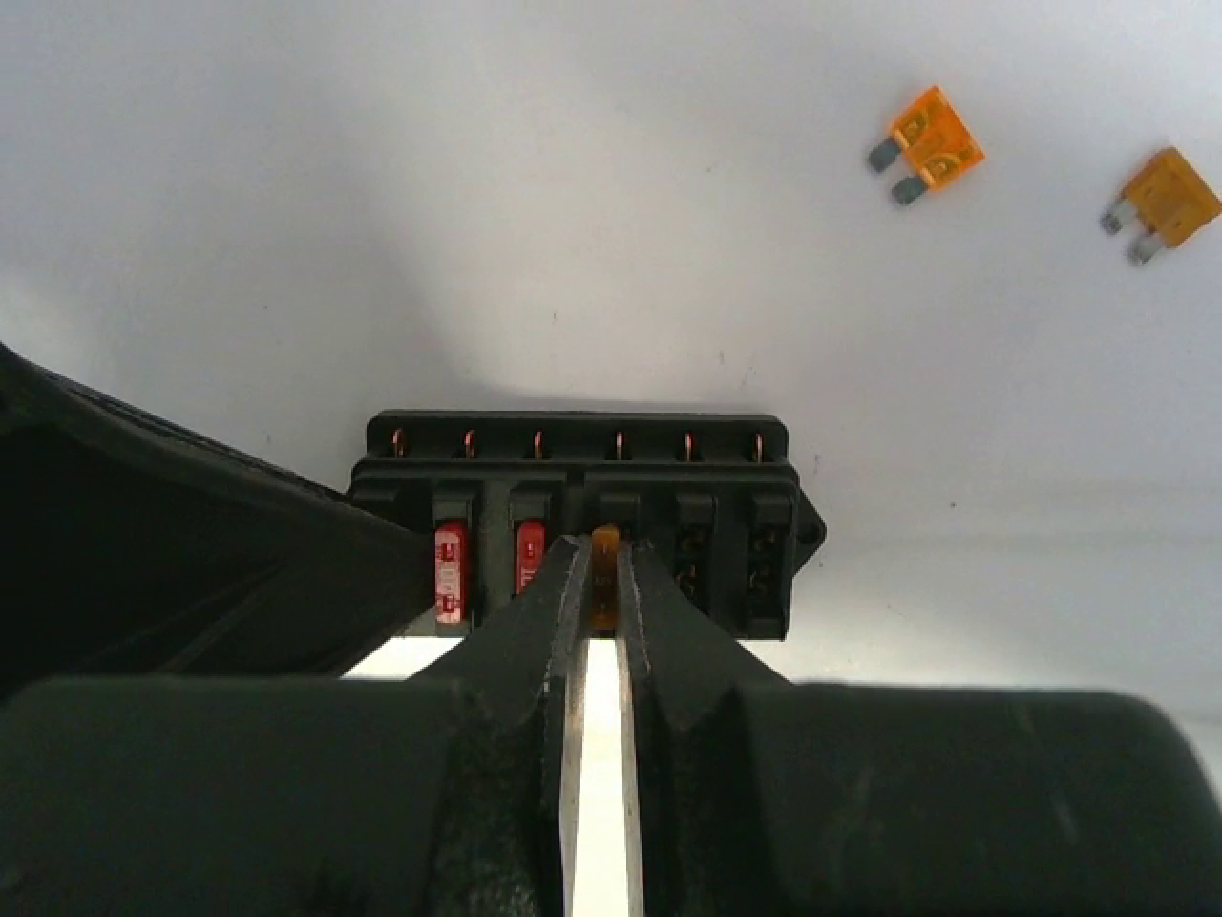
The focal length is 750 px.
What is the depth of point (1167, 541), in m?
0.183
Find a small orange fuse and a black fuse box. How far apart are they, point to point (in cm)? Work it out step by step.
Small orange fuse: pixel (930, 134), depth ≈ 15.9 cm
Black fuse box: pixel (697, 486), depth ≈ 15.9 cm
Offset in the image plane ≈ 9.0 cm
Depth offset = 15.9 − 15.9 = 0.0 cm
Total distance = √(offset in the image plane² + depth offset²) = √(9.0² + 0.0²) = 9.0 cm
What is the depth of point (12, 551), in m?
0.091
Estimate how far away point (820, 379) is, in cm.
17.3
